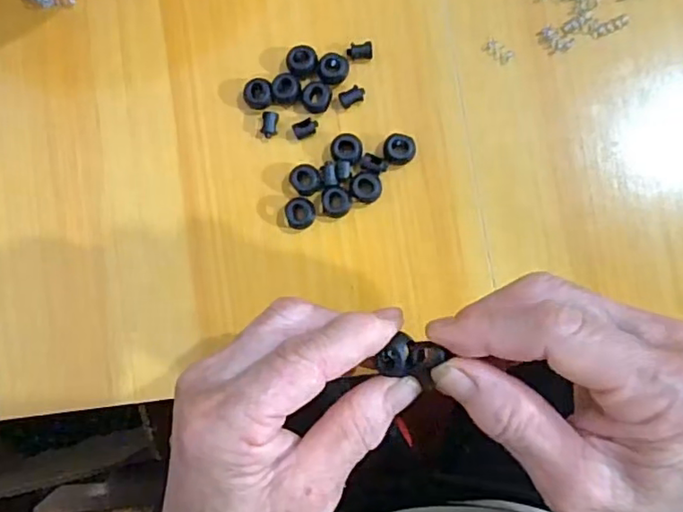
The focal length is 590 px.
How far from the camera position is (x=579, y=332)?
0.191m

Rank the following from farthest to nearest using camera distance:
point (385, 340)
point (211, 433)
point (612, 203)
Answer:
point (612, 203)
point (385, 340)
point (211, 433)

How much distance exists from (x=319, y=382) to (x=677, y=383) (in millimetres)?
110

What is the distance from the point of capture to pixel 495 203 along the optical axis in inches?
13.02

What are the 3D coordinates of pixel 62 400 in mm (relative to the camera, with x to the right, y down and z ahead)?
(-162, 84, 333)

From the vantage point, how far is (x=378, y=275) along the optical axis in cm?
33.1

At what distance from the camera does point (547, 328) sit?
19.3cm

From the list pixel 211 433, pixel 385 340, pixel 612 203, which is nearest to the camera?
pixel 211 433

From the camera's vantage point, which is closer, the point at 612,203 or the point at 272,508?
the point at 272,508

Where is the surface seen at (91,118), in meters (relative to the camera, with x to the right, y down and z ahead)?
(-0.150, -0.082, 0.341)

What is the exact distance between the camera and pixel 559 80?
1.089ft

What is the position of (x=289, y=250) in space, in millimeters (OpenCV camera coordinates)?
(-30, -3, 333)

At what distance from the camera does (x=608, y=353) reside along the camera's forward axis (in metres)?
0.188

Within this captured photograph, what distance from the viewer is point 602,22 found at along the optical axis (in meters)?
0.329

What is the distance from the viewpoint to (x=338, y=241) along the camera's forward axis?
332mm

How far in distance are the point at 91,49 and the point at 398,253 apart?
0.223 metres

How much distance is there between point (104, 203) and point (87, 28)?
4.33 inches

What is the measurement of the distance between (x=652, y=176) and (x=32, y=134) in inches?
14.12

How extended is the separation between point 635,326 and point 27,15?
36.9cm

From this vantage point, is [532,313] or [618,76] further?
[618,76]

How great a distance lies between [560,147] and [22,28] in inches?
12.98

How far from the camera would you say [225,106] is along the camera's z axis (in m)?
0.339

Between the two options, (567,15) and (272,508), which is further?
(567,15)
